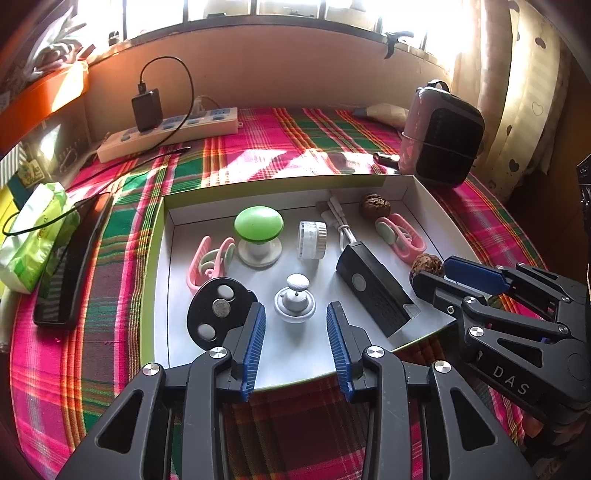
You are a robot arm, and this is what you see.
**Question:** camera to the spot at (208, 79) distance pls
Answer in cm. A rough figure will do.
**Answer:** 34 cm

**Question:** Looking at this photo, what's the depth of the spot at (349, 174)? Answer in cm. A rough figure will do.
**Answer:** 19 cm

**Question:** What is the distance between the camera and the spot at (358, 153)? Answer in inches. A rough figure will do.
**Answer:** 12 in

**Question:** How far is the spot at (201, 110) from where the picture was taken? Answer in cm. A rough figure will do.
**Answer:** 30 cm

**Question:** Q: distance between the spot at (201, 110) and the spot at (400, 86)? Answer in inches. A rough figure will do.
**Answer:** 18 in

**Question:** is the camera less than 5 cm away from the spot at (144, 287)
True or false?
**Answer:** false

